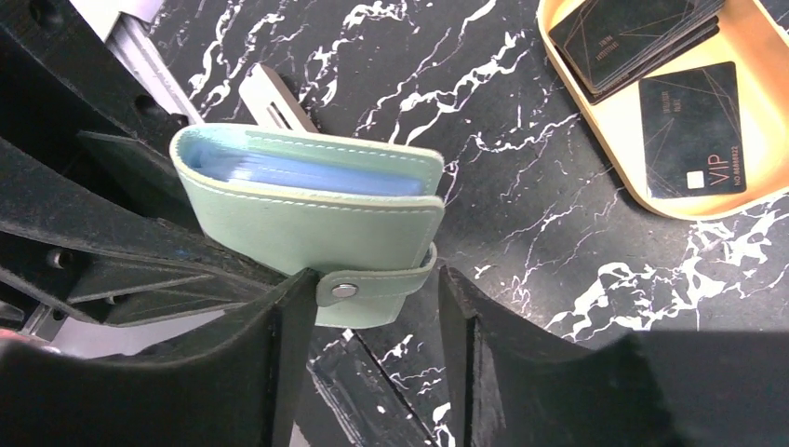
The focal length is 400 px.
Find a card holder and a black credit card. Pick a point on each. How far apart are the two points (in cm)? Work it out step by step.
Card holder: at (357, 235), depth ≈ 12.3 cm
Black credit card: at (694, 155), depth ≈ 26.5 cm
Offset across the image ≈ 21.6 cm
Depth offset = 26.5 - 12.3 = 14.2 cm
Total distance = √(offset across the image² + depth offset²) = √(21.6² + 14.2²) = 25.8 cm
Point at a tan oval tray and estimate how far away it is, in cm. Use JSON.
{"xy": [749, 42], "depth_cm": 24.8}
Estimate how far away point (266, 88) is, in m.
0.397
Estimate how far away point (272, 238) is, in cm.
12.3
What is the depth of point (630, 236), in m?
0.287
